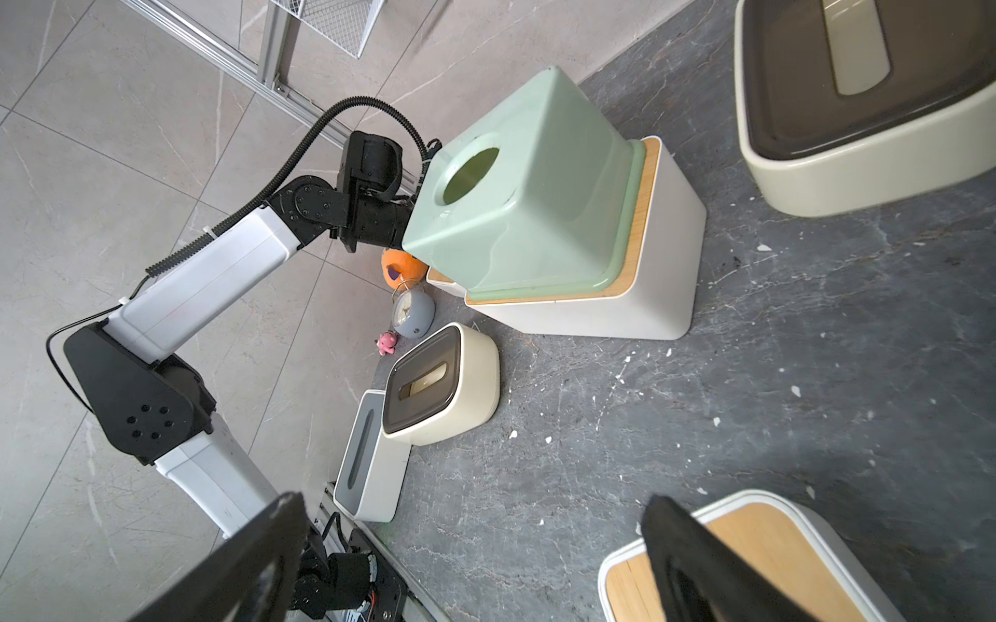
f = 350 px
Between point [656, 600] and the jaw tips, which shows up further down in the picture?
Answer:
point [656, 600]
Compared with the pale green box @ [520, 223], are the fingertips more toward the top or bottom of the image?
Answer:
bottom
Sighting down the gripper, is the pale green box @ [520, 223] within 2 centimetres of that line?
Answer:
no
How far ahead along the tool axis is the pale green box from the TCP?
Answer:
about 16.2 centimetres
